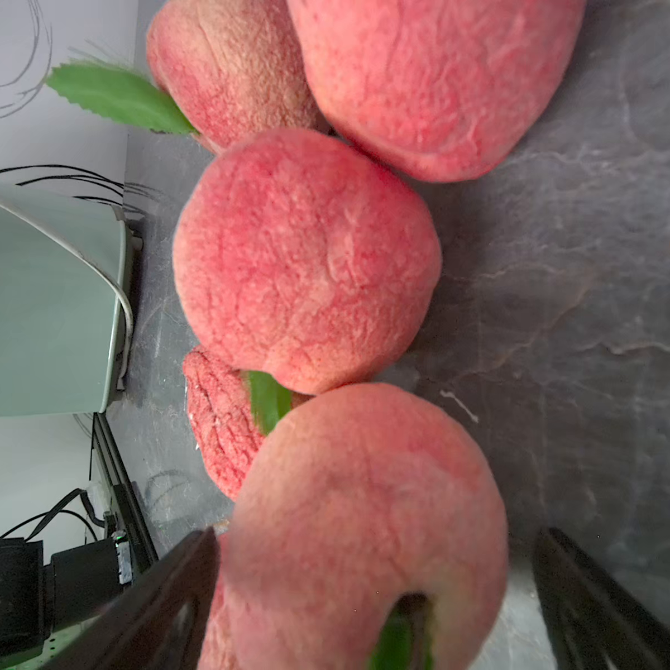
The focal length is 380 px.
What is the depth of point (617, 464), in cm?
8.6
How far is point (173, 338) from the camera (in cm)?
33.0
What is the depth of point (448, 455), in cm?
7.7
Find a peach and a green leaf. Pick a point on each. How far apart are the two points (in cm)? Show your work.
Peach: at (371, 517), depth ≈ 6.8 cm
Green leaf: at (106, 89), depth ≈ 13.7 cm
Gap in the image plane ≈ 15.0 cm
Depth gap = 13.7 - 6.8 = 6.9 cm
Straight-line distance = √(gap in the image plane² + depth gap²) = √(15.0² + 6.9²) = 16.5 cm
